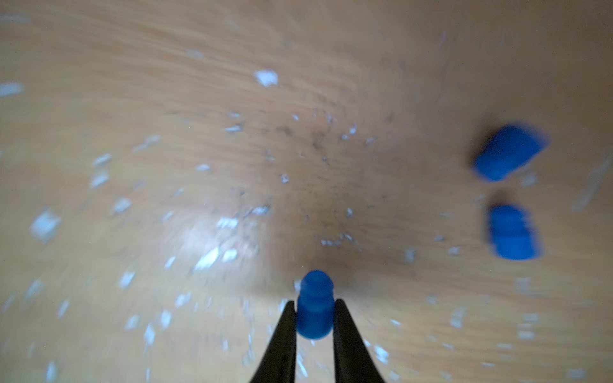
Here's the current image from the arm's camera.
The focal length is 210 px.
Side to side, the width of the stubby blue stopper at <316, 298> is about 1.5 cm.
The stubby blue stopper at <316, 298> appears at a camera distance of 8.5 cm.
